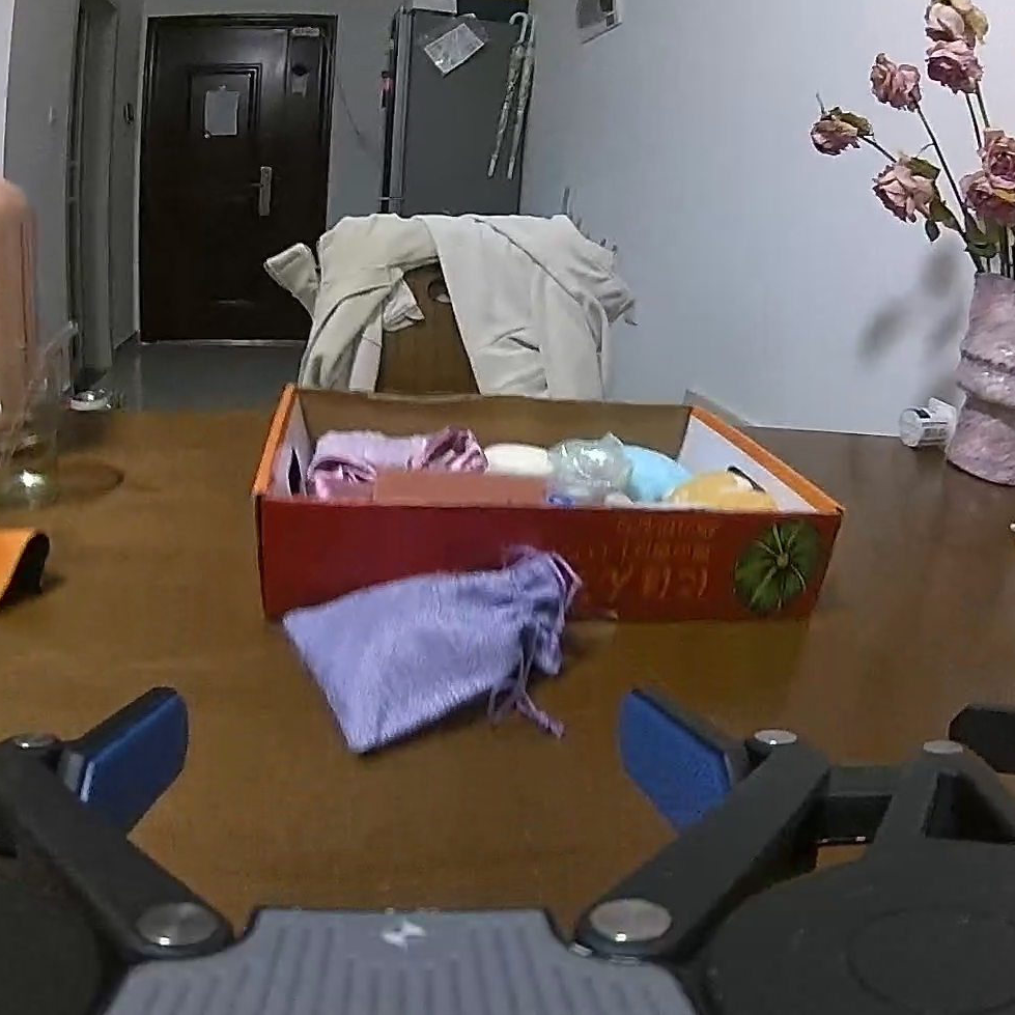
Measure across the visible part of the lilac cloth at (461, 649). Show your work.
True size ~ 12.1 cm
Edges: (304, 662), (560, 641)
Size in pixels = sqrt((560 - 304)**2 + (662 - 641)**2) = 257 px
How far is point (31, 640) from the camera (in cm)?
36.0
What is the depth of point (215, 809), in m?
0.270
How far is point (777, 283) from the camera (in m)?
1.333
